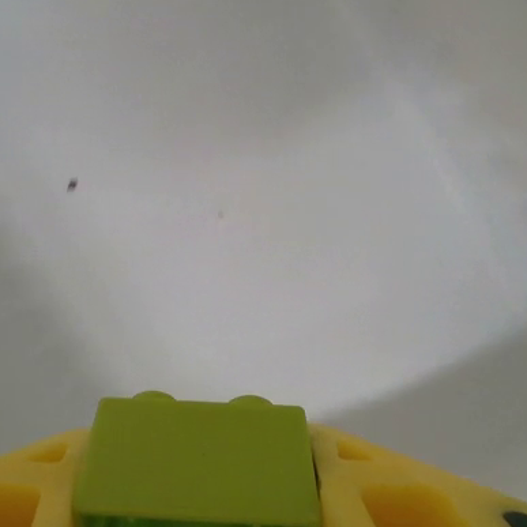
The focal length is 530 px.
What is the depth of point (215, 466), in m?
0.069
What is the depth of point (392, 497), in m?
0.070
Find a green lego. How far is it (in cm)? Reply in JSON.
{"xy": [198, 492], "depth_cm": 6.6}
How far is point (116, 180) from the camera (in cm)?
16.6
